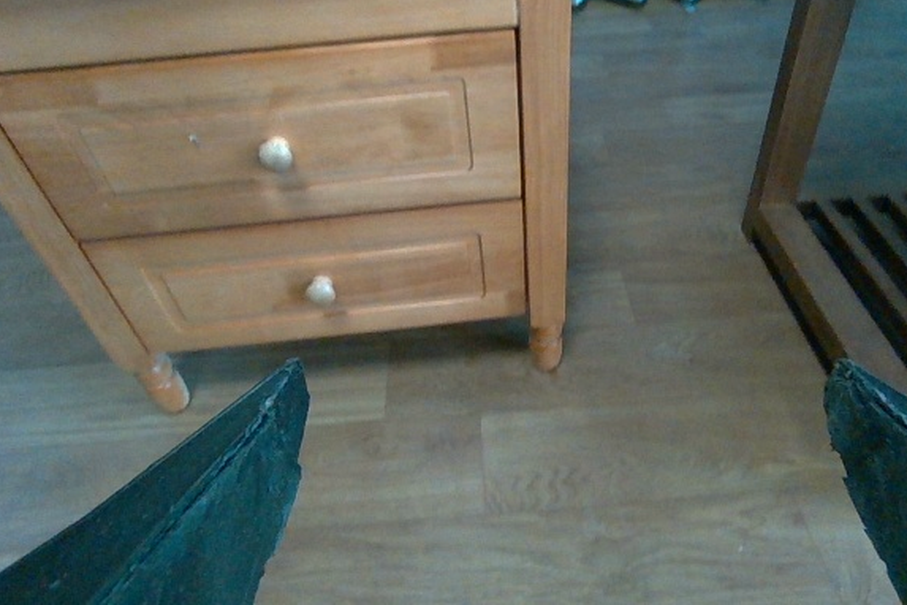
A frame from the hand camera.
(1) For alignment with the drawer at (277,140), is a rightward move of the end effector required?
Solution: No.
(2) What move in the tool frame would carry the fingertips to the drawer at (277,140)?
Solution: Left 17.5 cm / down 10.5 cm / forward 36.2 cm.
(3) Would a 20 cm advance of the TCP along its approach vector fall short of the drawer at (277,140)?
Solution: Yes.
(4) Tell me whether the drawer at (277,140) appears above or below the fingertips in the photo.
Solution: Above.
